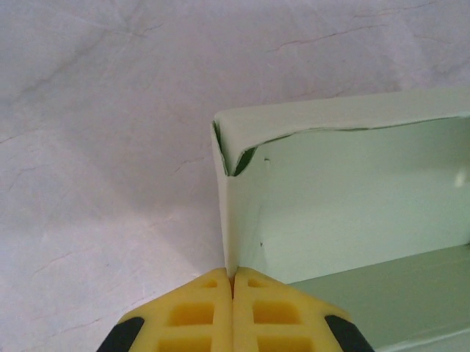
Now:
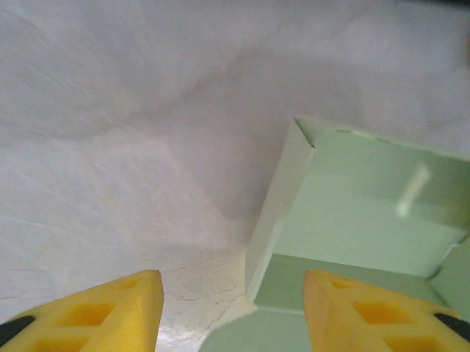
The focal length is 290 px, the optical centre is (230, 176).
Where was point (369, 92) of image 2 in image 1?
[345, 30]
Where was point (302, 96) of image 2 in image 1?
[247, 46]
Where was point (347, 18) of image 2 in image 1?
out of view
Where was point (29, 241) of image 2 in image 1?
out of view
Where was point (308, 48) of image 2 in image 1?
out of view
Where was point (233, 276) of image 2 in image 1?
hidden
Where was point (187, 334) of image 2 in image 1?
out of view
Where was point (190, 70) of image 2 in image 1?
[63, 23]
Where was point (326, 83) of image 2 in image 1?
[280, 23]
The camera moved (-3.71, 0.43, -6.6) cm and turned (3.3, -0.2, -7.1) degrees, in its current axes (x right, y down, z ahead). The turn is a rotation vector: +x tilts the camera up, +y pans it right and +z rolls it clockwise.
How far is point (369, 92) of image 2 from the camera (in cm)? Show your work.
In image 1: (345, 30)
Lens distortion: small
Corrected for the turn = (345, 30) rotated by (-3.3, 0.2, 7.1) degrees = (359, 65)
Parallax in y = 65 - 92 = -27 px
Pixels from centre = 65 - 176 = -111 px
Depth = (focal length · move down - pixels from centre · move ahead) / parallax = (290 · 0.43 - (-111) · (-6.6)) / (-27) = (124.7 - 732.6) / (-27) = -607.9 / (-27) = 22.5 cm
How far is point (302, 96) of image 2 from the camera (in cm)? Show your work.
In image 1: (247, 46)
Lens distortion: small
Corrected for the turn = (247, 46) rotated by (-3.3, 0.2, 7.1) degrees = (262, 69)
Parallax in x = 262 - 302 = -40 px
Pixels from centre = 262 - 230 = 32 px
Depth = (focal length · move right - pixels from centre · move ahead) / parallax = (290 · (-3.71) - 32 · (-6.6)) / (-40) = (-1075.9 - (-211.2)) / (-40) = -864.7 / (-40) = 21.6 cm
